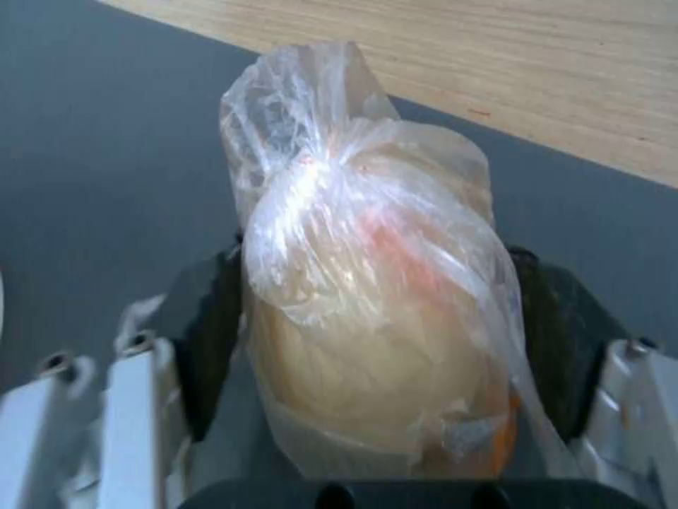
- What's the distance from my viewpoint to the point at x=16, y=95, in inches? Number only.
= 8.2
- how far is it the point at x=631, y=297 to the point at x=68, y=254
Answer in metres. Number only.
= 0.232
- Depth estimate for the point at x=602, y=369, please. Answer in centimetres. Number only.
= 8.2
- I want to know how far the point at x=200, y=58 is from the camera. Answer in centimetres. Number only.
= 22.5
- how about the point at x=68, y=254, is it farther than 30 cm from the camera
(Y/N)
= N
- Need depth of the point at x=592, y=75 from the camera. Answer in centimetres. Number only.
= 21.0
